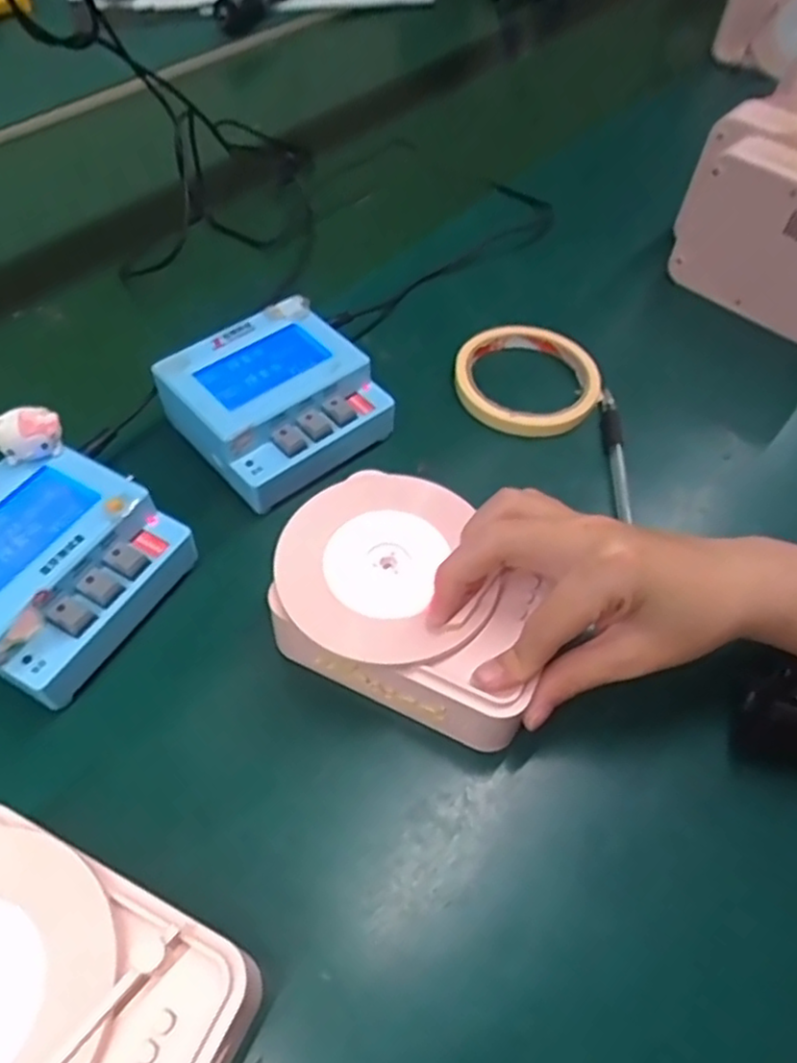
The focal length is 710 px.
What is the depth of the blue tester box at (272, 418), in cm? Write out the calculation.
Opposite edges: (194, 447), (357, 347)
True size ≈ 11.3 cm
Size in the image = √((357 - 194)² + (447 - 347)²) = 191 px
Distance = focal length · true size / size in the image = 710 · 11.3 / 191 = 42.0 cm
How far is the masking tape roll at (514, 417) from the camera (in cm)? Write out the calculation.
Opposite edges: (454, 383), (603, 384)
True size ≈ 9.7 cm
Size in the image = √((603 - 454)² + (384 - 383)²) = 149 px
Distance = focal length · true size / size in the image = 710 · 9.7 / 149 = 46.2 cm
